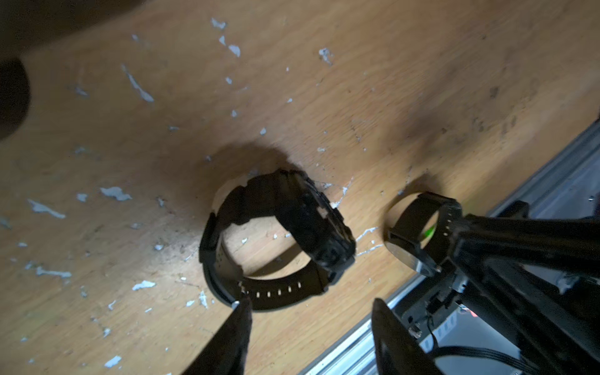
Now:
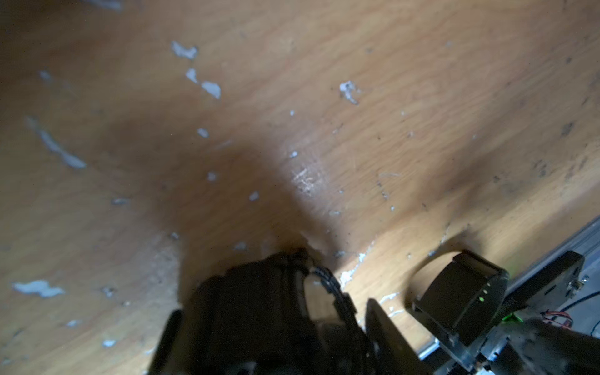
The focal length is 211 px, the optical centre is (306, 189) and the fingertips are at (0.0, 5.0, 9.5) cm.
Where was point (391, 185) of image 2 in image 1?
[362, 130]
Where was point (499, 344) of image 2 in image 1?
[468, 278]
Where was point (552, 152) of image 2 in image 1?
[485, 111]
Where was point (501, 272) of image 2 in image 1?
[453, 201]
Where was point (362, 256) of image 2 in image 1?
[345, 189]
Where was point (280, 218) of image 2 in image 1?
[282, 151]
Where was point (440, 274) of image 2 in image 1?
[408, 206]
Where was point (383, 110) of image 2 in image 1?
[350, 70]
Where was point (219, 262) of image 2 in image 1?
[239, 183]
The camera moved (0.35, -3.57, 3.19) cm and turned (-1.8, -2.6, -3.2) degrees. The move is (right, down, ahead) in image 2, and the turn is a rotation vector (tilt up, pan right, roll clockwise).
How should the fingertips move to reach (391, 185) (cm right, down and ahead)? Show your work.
Same point in image 1: (362, 130)
Lens distortion: small
With the camera's turn undone = (362, 130) rotated by (1.8, 2.6, 3.2) degrees = (376, 126)
Shift in y = 126 - 185 = -59 px
Pixels from centre = 126 - 189 = -63 px
Depth = (focal length * move down - pixels from centre * move ahead) / shift = (211 * (-3.57) - (-63) * 3.19) / (-59) = (-753.27 - (-200.97)) / (-59) = -552.3 / (-59) = 9.4 cm
Right of the camera = (x - centre x) * depth / focal length = (391 - 306) * 9.4 / 211 = 3.8 cm
Down from the camera = (y - centre y) * depth / focal length = (185 - 189) * 9.4 / 211 = -0.2 cm
Offset = (right, down, depth) - fingertips = (3.8, -0.2, 9.4) - (0.0, 5.0, 9.5) = (3.8, -5.2, -0.1) cm
Between the fingers? no
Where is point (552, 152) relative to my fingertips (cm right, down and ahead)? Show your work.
Same point in image 1: (485, 111)
Lens distortion: small
With the camera's turn undone = (485, 111) rotated by (1.8, 2.6, 3.2) degrees = (509, 111)
Shift in x = 509 - 552 = -43 px
Pixels from centre = 509 - 306 = 203 px
Depth = (focal length * move right - pixels from centre * move ahead) / shift = (211 * 0.35 - 203 * 3.19) / (-43) = (73.85 - 647.57) / (-43) = -573.72 / (-43) = 13.3 cm
Right of the camera = (x - centre x) * depth / focal length = (552 - 306) * 13.3 / 211 = 15.5 cm
Down from the camera = (y - centre y) * depth / focal length = (152 - 189) * 13.3 / 211 = -2.3 cm
Offset = (right, down, depth) - fingertips = (15.5, -2.3, 13.3) - (0.0, 5.0, 9.5) = (15.5, -7.3, 3.8) cm
Between the fingers? no
